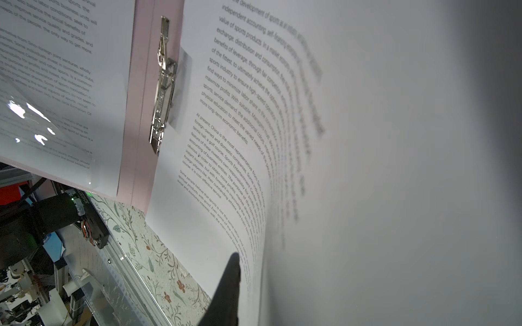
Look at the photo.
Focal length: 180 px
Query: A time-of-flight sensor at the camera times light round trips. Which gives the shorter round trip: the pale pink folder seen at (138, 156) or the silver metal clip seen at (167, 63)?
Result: the silver metal clip
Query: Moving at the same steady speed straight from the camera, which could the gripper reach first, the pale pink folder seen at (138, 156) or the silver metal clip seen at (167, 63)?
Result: the silver metal clip
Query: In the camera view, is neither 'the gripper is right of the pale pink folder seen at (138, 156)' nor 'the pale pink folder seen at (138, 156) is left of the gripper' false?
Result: yes
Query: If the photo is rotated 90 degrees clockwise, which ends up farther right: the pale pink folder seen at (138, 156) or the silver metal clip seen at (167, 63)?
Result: the silver metal clip
